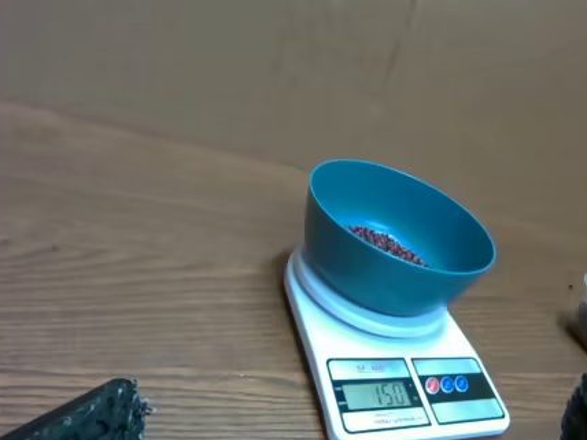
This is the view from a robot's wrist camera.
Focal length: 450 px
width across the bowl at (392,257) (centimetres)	13
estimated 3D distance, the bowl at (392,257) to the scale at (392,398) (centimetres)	10
